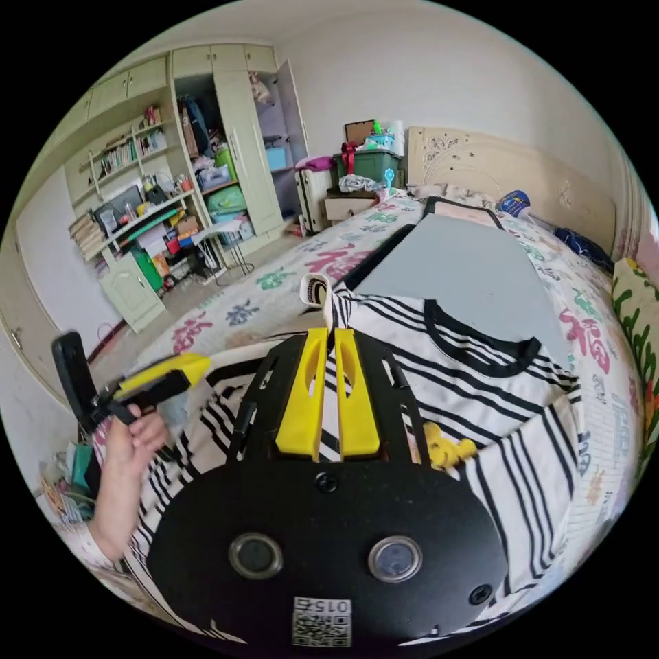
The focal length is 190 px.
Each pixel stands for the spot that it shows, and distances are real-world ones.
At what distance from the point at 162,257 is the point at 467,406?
3.49 meters

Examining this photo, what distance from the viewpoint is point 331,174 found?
2156mm

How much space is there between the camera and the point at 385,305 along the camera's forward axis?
0.43 meters

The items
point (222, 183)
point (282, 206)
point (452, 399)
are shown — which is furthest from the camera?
point (282, 206)

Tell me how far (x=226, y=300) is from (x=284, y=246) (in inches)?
99.17

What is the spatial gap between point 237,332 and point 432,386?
47.9 centimetres

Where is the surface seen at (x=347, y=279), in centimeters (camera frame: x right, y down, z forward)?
(5.1, -16.9, 56.8)

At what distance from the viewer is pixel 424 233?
811 millimetres

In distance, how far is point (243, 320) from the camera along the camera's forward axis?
1.741 ft

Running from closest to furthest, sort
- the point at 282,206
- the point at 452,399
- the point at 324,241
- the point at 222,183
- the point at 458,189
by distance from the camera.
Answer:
the point at 452,399 → the point at 324,241 → the point at 458,189 → the point at 222,183 → the point at 282,206

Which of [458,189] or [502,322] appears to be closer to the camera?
[502,322]

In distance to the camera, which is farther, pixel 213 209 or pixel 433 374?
pixel 213 209

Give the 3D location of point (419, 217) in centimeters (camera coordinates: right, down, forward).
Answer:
(60.9, -79.3, 108.8)

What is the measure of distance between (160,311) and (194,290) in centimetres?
61.2

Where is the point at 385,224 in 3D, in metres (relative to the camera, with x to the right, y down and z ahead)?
(0.330, -0.654, 1.015)

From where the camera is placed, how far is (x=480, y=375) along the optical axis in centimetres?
27.8

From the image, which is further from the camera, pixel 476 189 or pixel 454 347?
pixel 476 189

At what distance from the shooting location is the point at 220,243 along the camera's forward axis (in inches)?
95.10

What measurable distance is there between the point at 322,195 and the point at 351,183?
0.64 m

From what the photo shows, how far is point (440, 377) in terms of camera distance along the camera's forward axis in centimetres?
29.3

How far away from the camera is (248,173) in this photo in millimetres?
2172

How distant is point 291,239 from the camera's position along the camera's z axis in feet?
9.68

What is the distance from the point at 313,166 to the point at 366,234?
207.4cm
